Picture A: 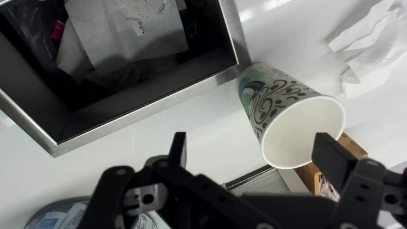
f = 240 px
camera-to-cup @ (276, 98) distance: 9.2 inches
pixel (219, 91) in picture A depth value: 12.6 inches
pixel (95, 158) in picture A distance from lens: 13.3 inches
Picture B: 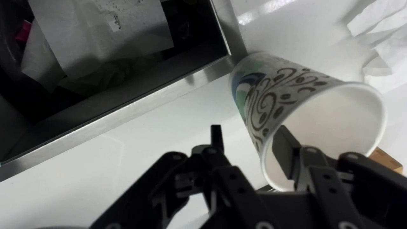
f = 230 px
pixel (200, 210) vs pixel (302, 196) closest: pixel (302, 196)
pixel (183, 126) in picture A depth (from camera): 13.3 inches
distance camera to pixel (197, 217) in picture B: 13.4 inches
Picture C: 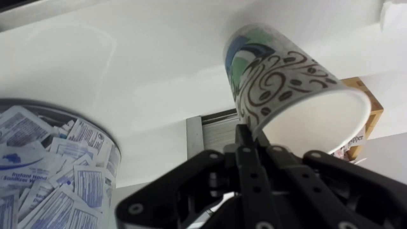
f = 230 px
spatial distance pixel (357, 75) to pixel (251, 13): 7.0 inches
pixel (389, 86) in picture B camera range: 11.3 inches
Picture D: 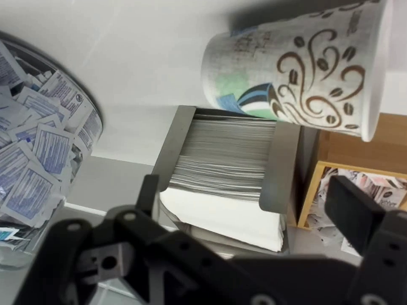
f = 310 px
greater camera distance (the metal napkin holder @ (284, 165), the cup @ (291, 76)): the metal napkin holder
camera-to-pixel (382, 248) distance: 3.7 inches
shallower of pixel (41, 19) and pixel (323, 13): pixel (323, 13)
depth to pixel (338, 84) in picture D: 6.8 inches
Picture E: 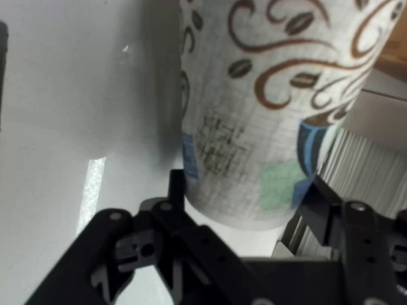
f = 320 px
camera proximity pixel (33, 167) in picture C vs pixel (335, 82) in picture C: pixel (335, 82) in picture C
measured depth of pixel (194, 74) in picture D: 12.5 inches
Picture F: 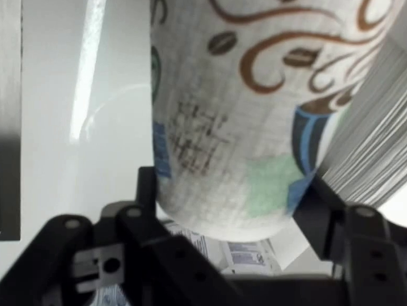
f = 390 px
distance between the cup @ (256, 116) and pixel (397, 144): 5.8 inches
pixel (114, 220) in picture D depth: 4.4 inches
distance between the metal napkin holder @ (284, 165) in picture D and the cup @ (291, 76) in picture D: 4.6 inches
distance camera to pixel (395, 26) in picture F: 8.2 inches
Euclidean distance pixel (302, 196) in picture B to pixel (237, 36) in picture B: 6.7 inches
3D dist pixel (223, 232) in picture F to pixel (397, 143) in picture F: 5.1 inches
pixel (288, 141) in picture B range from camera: 5.5 inches
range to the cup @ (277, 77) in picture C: 5.8 inches
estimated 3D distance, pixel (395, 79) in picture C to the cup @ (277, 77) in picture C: 11.1 inches
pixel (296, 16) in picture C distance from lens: 9.7 inches
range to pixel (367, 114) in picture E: 7.2 inches
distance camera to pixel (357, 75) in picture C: 12.2 inches
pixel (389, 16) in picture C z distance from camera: 9.6 inches
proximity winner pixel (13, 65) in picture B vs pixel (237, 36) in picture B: pixel (237, 36) in picture B
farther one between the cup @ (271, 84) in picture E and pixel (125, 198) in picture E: pixel (125, 198) in picture E
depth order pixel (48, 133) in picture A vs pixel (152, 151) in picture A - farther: pixel (152, 151) in picture A
